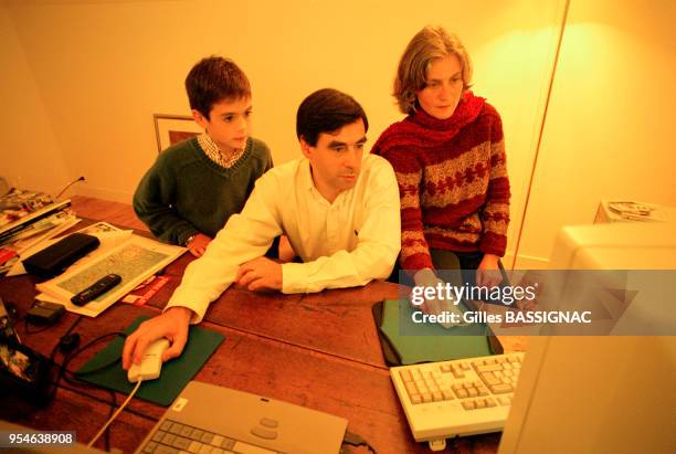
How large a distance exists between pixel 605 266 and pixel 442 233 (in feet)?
3.81

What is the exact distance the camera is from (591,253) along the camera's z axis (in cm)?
27

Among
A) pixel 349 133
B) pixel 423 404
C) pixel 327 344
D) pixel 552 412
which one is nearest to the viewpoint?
pixel 552 412

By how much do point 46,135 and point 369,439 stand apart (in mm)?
4120

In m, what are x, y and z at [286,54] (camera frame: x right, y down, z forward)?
(-0.35, -1.18, 2.44)

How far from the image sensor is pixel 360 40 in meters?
2.26

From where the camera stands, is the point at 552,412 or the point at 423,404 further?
the point at 423,404

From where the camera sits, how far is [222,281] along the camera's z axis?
944 millimetres

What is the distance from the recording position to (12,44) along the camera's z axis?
307 centimetres

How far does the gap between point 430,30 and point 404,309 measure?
0.92 metres

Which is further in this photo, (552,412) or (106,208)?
(106,208)

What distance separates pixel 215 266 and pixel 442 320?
23.3 inches

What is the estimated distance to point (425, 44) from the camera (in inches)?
46.0

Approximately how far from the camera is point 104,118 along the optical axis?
3.14 metres

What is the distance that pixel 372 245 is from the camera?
1.03m

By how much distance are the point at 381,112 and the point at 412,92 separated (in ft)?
3.85

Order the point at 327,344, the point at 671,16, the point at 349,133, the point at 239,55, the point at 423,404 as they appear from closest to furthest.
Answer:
the point at 423,404, the point at 327,344, the point at 349,133, the point at 671,16, the point at 239,55

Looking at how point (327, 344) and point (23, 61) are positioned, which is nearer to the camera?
point (327, 344)

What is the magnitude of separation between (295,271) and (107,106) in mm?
3078

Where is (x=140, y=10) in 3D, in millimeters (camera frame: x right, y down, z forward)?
(-1456, -1599, 2633)

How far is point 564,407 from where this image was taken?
301 millimetres

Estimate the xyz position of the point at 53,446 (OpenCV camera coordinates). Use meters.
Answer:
(-0.22, 0.17, 0.28)

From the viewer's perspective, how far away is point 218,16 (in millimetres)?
2473
